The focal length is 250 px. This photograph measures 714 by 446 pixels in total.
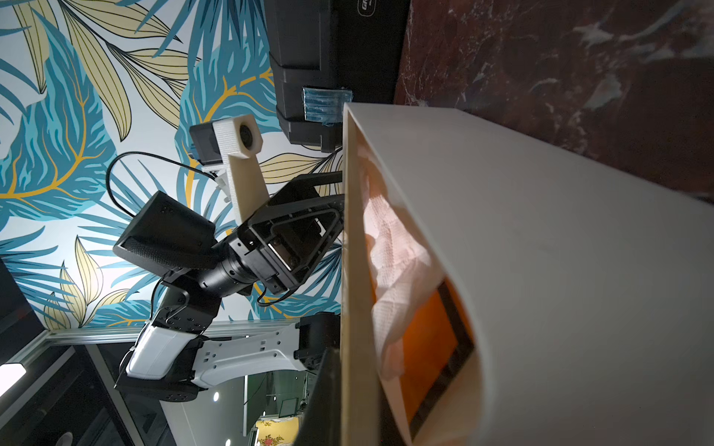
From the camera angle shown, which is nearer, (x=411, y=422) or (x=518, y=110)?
(x=411, y=422)

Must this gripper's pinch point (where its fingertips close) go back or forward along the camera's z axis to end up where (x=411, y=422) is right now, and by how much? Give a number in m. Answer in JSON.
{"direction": "back", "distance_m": 0.034}

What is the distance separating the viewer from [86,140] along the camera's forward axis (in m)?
0.560

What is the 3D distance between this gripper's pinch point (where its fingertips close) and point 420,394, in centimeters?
2.6

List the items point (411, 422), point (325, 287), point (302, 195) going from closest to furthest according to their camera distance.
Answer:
point (411, 422), point (302, 195), point (325, 287)

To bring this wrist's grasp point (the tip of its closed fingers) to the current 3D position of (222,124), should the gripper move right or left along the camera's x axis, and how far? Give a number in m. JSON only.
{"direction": "left", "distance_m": 0.103}

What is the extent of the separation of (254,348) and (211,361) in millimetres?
77

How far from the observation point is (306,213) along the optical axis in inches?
7.68

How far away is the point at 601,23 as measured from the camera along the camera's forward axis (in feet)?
0.341

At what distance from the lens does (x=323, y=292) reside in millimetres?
800

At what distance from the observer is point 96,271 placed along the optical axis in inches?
26.99

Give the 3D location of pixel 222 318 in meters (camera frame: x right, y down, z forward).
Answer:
(-0.403, 0.292, 0.791)

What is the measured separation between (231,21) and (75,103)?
373 millimetres

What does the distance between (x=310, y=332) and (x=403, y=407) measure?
0.402 meters

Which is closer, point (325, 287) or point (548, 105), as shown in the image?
point (548, 105)

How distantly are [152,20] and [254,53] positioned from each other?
0.196 metres

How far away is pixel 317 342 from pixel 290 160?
1.338ft

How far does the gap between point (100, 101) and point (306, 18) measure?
1.747 feet

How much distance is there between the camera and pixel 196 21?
50.9 centimetres

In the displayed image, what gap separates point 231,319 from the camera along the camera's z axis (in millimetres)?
797

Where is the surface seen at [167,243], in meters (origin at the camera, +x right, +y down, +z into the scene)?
(-0.167, 0.021, 0.229)

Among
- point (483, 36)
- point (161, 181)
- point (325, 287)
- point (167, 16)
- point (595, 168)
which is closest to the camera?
point (595, 168)

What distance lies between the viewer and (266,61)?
1.805ft

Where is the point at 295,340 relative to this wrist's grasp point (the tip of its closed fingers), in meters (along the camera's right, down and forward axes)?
(-0.095, 0.143, 0.336)

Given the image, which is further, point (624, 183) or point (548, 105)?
point (548, 105)

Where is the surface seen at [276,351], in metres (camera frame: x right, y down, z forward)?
(-0.125, 0.208, 0.426)

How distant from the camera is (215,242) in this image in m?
0.266
